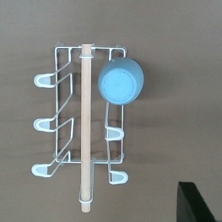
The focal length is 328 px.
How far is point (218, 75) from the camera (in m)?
0.630
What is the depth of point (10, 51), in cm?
62.5
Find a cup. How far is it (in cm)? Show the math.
Location: (121, 81)
Opposite edges: (121, 57), (121, 105)
Size in pixels = 105 − 57 = 48 px
Physical size ≈ 7.1 cm
Distance from the camera = focal length × physical size / size in pixels = 328 × 7.1 / 48 = 48.5 cm
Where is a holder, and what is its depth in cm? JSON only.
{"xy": [46, 122], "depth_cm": 49.1}
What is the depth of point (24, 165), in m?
0.659
